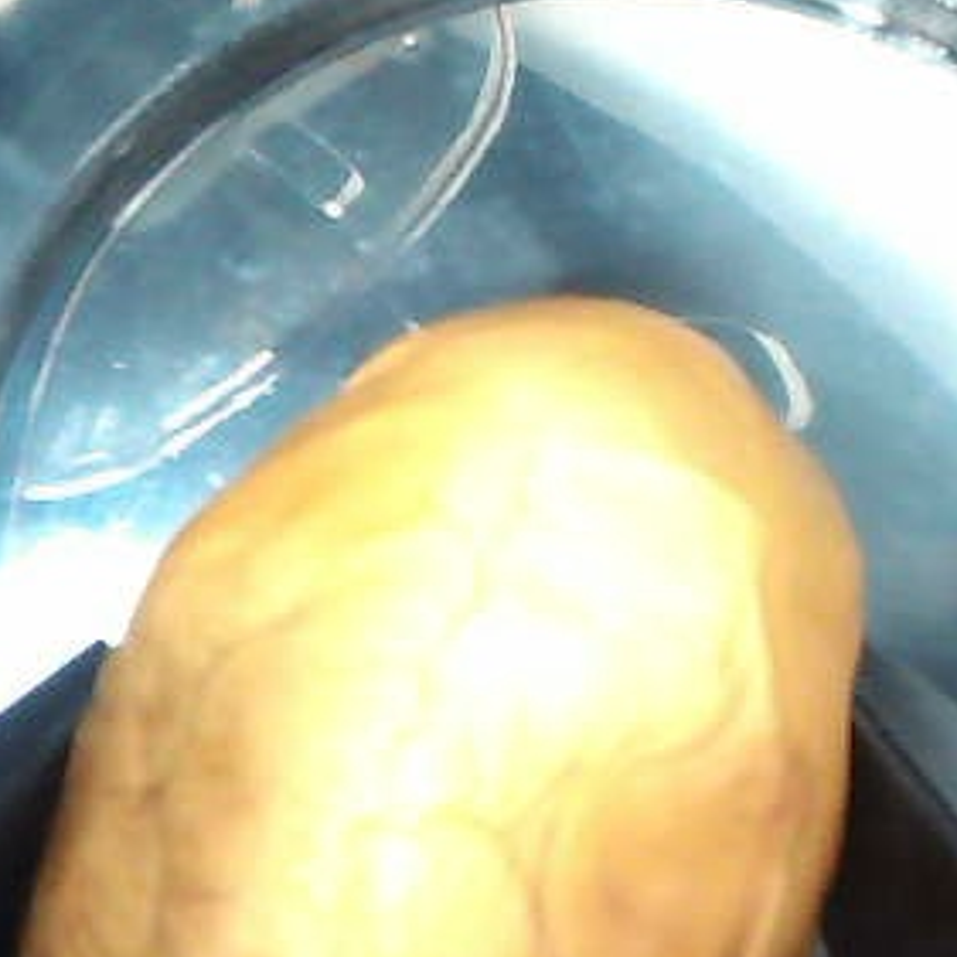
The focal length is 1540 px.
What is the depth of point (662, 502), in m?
0.083
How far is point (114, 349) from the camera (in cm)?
15.4
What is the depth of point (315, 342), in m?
0.152
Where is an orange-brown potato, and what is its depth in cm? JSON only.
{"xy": [471, 757], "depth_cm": 7.6}
